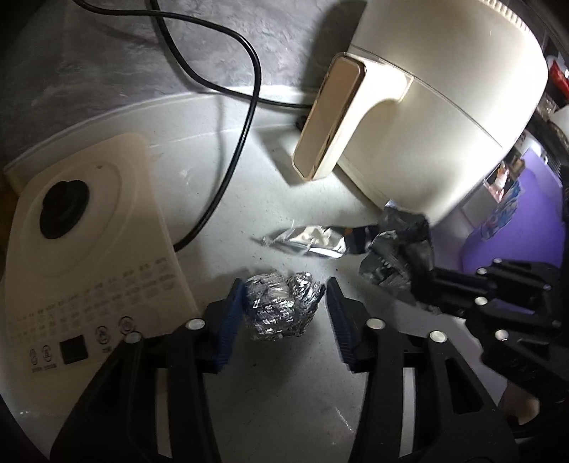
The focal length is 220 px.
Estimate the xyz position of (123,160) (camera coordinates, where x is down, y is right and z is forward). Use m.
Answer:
(-0.059, -0.138, 0.145)

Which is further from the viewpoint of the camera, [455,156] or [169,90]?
[169,90]

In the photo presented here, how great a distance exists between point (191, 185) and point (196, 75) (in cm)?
11.8

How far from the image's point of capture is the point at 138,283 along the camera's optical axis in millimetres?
98

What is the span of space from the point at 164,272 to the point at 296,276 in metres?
0.075

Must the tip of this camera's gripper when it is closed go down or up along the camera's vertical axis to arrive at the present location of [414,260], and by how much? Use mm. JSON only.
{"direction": "up", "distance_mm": 19}

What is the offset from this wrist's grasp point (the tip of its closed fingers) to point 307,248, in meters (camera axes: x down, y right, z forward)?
(-0.021, 0.017, 0.023)

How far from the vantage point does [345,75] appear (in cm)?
11.8

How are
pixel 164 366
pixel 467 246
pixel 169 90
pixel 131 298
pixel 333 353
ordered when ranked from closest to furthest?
pixel 164 366 → pixel 131 298 → pixel 333 353 → pixel 169 90 → pixel 467 246

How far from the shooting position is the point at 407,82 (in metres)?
0.123

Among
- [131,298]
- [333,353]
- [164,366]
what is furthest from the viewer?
[333,353]

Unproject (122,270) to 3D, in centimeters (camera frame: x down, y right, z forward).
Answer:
(2.4, -9.3, 9.9)

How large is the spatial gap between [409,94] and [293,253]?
0.159m

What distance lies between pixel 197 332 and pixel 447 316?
0.221 m

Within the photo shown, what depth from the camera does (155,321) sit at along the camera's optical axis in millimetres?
90

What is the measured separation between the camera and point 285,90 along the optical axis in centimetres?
24.1

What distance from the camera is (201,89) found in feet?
0.624

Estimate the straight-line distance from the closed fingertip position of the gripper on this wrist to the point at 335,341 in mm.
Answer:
55

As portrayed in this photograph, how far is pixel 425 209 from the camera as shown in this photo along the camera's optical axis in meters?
0.177

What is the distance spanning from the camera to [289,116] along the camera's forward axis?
0.266 metres

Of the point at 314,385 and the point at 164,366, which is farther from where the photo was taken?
the point at 314,385

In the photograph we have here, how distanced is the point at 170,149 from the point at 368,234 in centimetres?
20.7

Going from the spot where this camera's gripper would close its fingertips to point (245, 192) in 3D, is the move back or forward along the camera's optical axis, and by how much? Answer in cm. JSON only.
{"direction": "forward", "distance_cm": 5.9}

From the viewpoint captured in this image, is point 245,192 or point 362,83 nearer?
point 362,83

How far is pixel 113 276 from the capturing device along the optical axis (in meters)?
0.096

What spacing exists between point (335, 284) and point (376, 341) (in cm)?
4.6

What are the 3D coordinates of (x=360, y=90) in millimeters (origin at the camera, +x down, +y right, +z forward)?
(-90, 50, 116)
